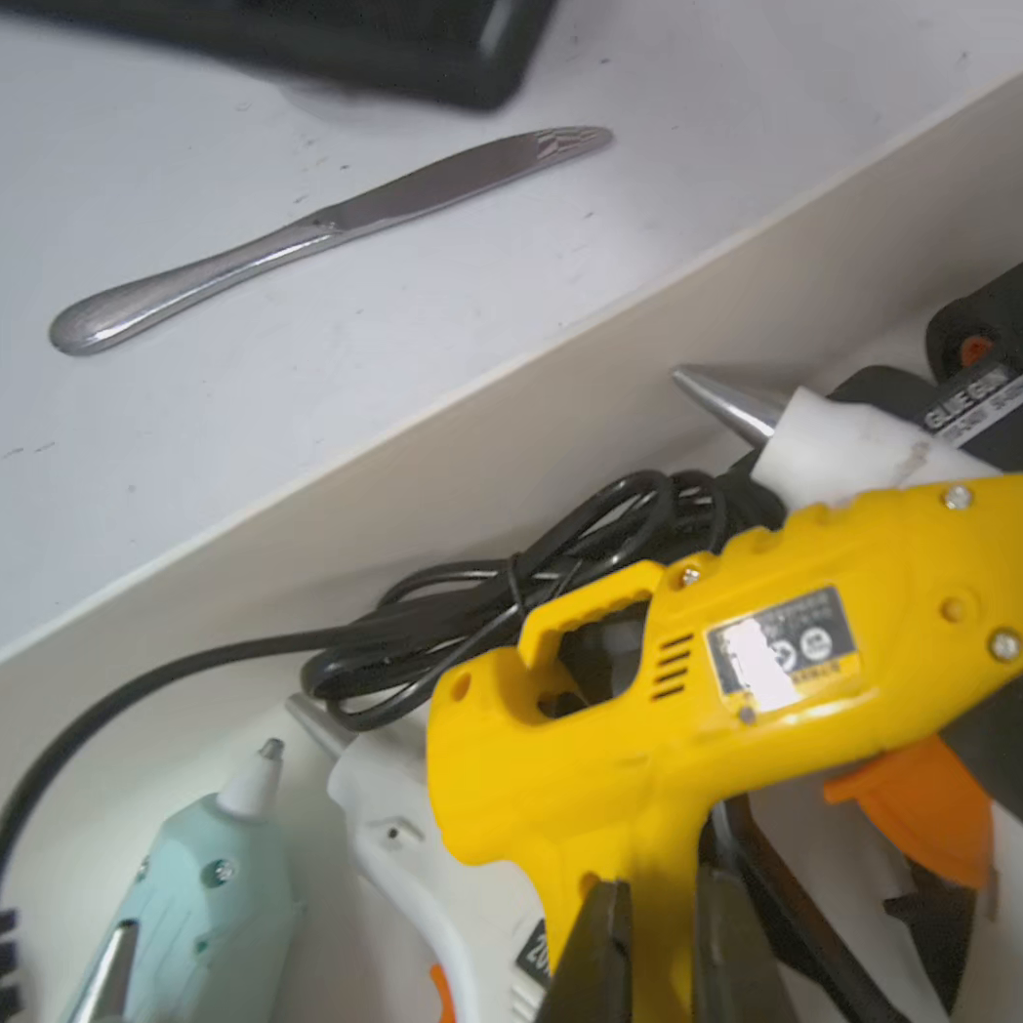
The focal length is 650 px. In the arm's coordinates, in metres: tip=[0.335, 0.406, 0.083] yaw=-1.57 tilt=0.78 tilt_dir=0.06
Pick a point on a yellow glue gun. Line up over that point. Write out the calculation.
Yellow glue gun: at (803, 647)
Spot straight below the gripper: (634, 896)
Gap right in the image ≈ 0.023 m
Gap up in the image ≈ 0.031 m
Image right, in the arm's axes = (cos(yaw), sin(yaw)) = (cos(-1.57), sin(-1.57)) = (0.001, -1.000)
Image up, in the arm's axes = (-sin(yaw), cos(yaw)) = (1.000, 0.001)
Move = gap right * image right + gap up * image up = 0.023 * (0.001, -1.000) + 0.031 * (1.000, 0.001) = (0.031, -0.023) m
Goal = tip + move = (0.335, 0.406) + (0.031, -0.023) = (0.366, 0.383) m
Length of the move = sqrt(0.031^2 + (-0.023)^2) = 0.039 m
Lined up before the move (within 0.02 m)? 0.039 >= 0.02, so no
